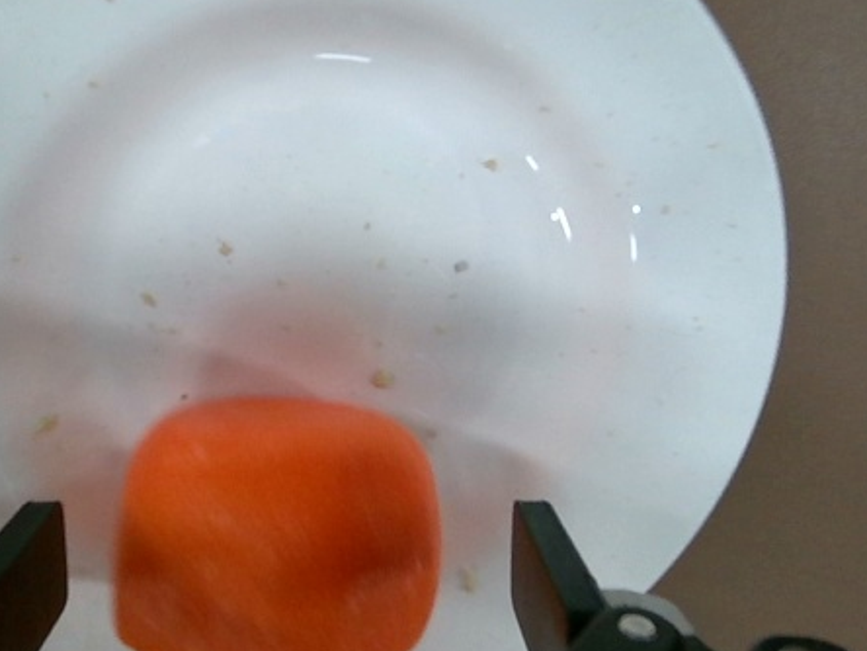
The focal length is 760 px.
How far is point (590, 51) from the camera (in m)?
0.167
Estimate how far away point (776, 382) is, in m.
0.224
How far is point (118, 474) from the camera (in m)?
0.190
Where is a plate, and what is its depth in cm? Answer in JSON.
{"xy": [293, 145], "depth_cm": 17.9}
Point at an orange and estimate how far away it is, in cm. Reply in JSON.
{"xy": [278, 540], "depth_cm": 14.7}
